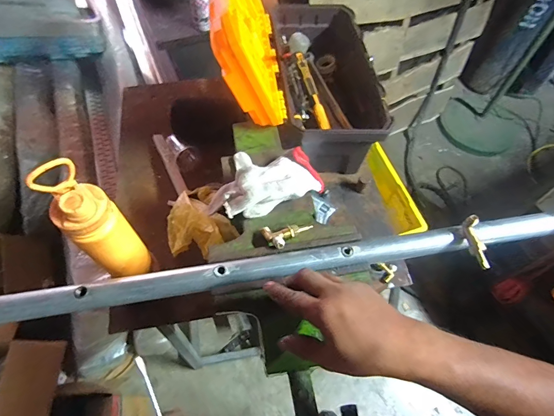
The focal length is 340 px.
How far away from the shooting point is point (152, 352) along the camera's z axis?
3.854ft

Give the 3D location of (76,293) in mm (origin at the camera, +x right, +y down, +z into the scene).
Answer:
(-228, 99, 389)

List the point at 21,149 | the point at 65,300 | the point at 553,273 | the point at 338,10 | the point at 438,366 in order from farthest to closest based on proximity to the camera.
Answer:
the point at 553,273 > the point at 21,149 > the point at 338,10 > the point at 65,300 > the point at 438,366

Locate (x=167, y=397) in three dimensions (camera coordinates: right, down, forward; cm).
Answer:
(-35.1, 60.8, 106.4)

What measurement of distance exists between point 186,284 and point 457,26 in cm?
173.6

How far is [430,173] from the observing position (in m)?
1.82

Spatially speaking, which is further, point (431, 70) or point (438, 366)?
point (431, 70)

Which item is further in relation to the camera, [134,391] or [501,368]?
[134,391]

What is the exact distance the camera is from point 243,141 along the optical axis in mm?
633

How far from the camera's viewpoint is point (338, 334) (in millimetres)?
300

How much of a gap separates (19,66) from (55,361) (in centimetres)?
96.7

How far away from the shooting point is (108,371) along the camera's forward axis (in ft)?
3.56

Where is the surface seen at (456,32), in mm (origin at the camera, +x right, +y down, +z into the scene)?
(813, -789, 1604)

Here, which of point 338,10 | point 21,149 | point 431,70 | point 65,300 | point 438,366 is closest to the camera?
point 438,366

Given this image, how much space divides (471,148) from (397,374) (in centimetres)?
195.6

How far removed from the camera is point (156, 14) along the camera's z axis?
1214 millimetres

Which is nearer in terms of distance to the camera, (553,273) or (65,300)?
(65,300)

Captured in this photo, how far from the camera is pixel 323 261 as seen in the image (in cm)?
42.0

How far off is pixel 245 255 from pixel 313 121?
469 millimetres

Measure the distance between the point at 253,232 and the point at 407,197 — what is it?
3.364ft

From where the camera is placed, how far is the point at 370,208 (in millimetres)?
754

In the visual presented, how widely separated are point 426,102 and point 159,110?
149.2 centimetres

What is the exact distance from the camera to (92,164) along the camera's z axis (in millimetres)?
1060
